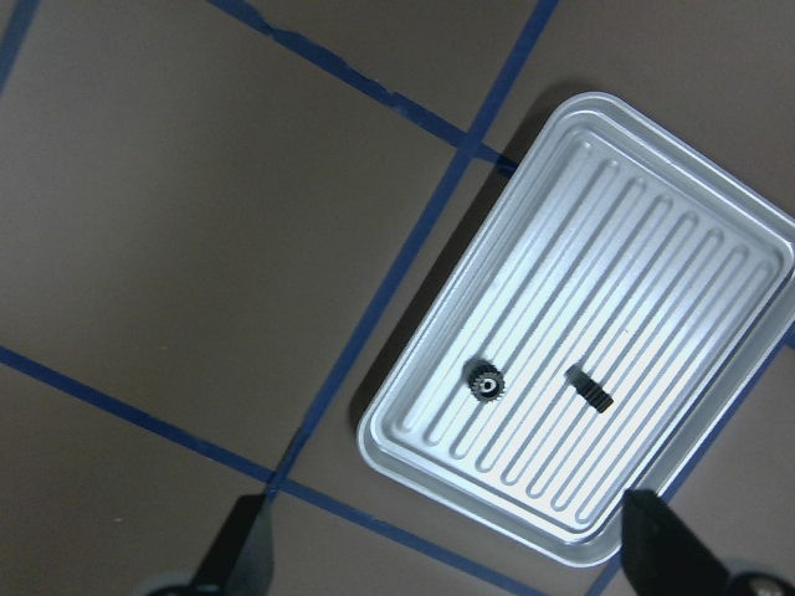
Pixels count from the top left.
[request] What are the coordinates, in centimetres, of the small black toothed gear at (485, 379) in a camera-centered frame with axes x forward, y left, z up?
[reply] (34.9, -5.1, -4.9)
